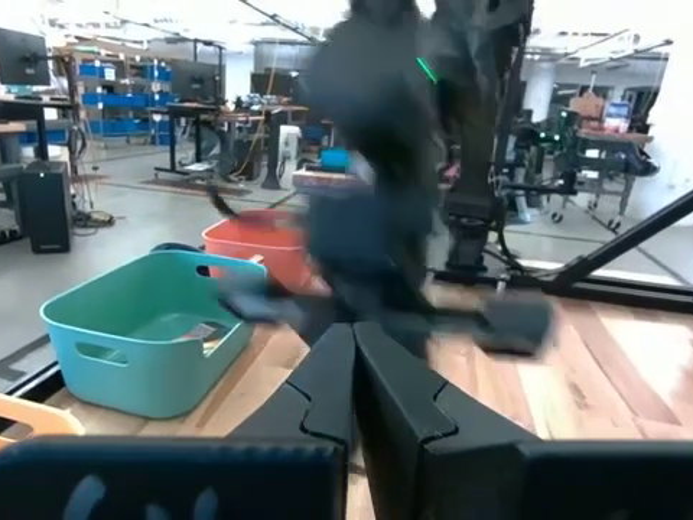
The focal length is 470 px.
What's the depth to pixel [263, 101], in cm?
~525.5 cm

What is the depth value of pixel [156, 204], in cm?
~467.3 cm

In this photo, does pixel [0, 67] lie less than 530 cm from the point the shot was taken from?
Yes

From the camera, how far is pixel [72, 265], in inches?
~117.2 in

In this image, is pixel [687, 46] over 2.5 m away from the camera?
Yes

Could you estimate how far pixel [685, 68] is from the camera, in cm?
~469.3 cm

